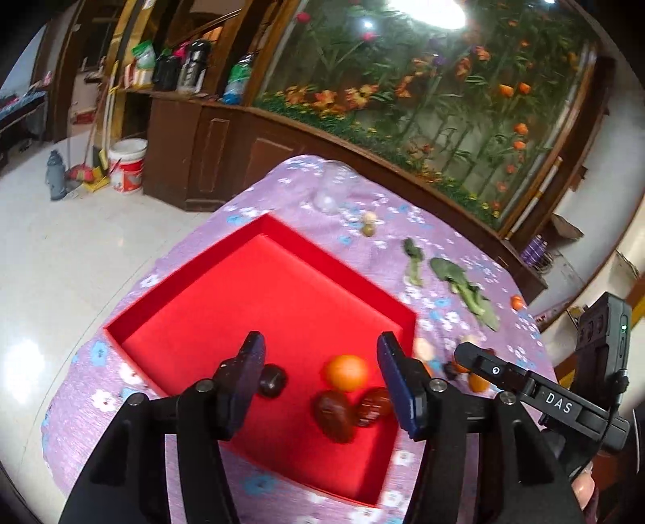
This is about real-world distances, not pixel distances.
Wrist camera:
<question>Please estimate how far point (351, 439) lies from point (388, 325). Tell me briefly.</question>
<answer>roughly 16.6 centimetres</answer>
<question>What is the true 3D distance from point (427, 466) to point (433, 262)? Tell me briefly.</question>
<answer>Close to 49.4 centimetres.</answer>
<question>Say the depth of point (281, 298). Tell me briefly.</question>
<answer>Roughly 25.9 centimetres from the viewpoint.</answer>
